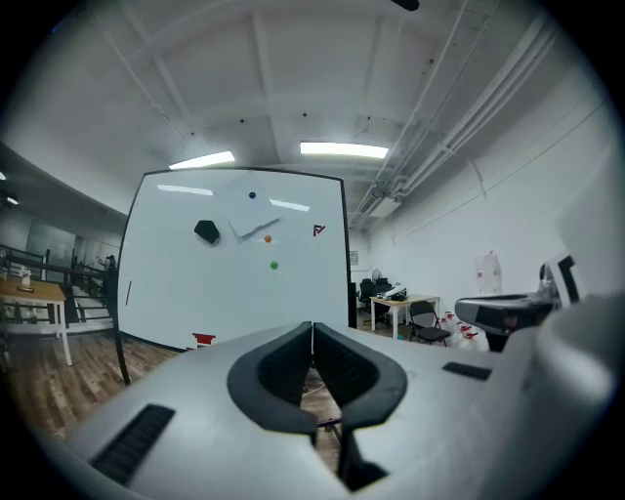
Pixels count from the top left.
**Question:** What distance is the spot at (288, 235) from the camera at?
**Answer:** 2.2 feet

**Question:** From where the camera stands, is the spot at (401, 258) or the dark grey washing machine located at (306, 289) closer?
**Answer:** I don't see the dark grey washing machine anywhere in the frame.

**Question:** When you look at this picture and think about how far things are from the camera, which would you say is nearer, the whiteboard located at (235, 264) or the spot at (419, 272)?
**Answer:** the whiteboard located at (235, 264)

